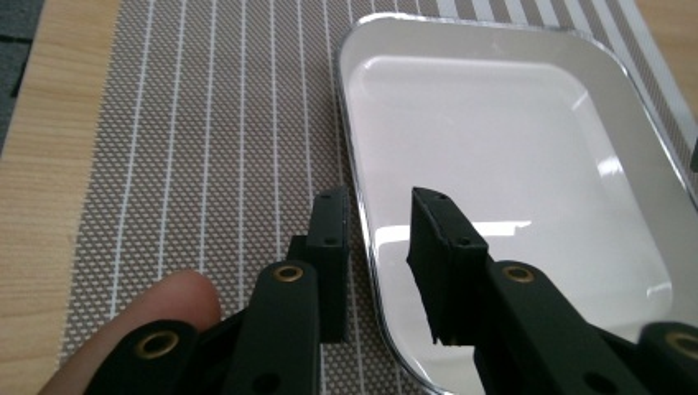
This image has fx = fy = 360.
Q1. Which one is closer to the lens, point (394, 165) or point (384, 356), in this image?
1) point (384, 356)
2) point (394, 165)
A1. 1

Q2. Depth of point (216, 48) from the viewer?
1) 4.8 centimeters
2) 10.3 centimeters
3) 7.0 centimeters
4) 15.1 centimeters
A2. 4

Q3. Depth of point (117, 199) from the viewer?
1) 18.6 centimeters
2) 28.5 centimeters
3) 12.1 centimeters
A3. 3

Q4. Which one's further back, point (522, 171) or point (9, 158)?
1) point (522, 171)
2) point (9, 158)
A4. 1

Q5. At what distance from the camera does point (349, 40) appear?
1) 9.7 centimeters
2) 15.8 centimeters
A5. 2

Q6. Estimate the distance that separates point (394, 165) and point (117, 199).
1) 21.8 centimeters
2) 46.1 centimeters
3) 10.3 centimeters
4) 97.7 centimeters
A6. 3

